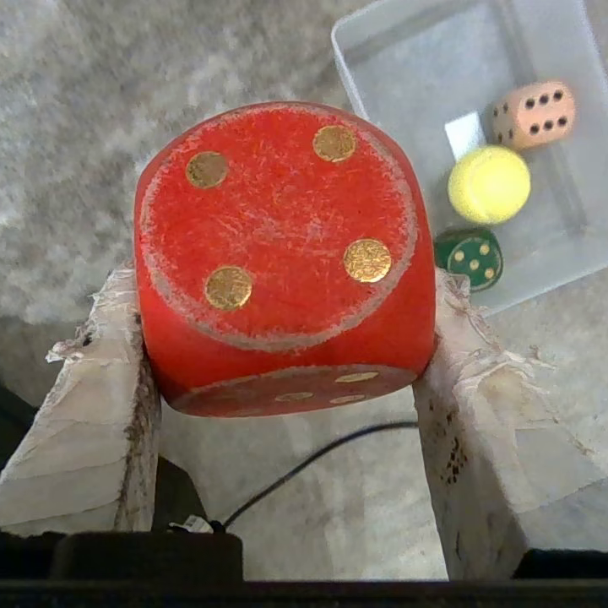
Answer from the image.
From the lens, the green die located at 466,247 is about 46 cm away.
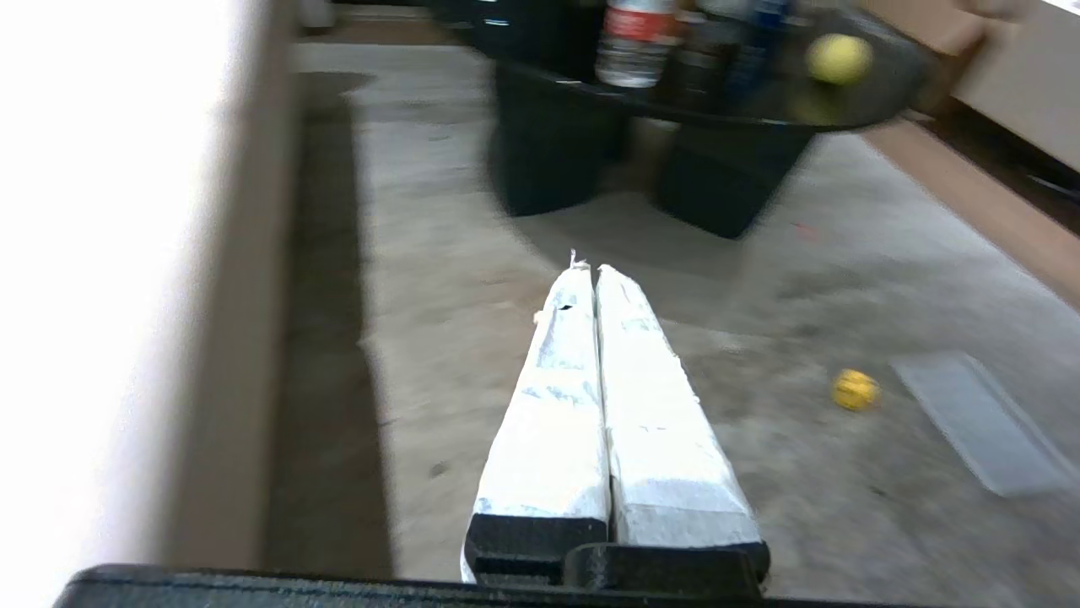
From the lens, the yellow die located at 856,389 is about 91 cm away.
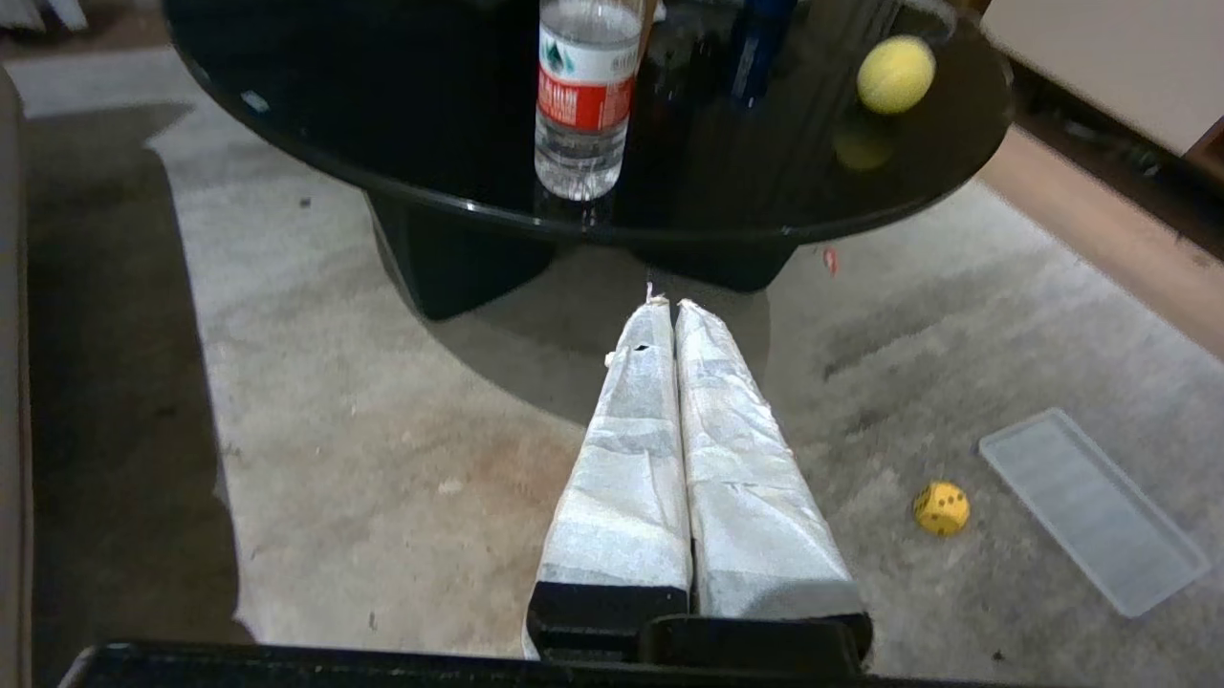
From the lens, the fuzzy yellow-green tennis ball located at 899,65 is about 56 cm away.
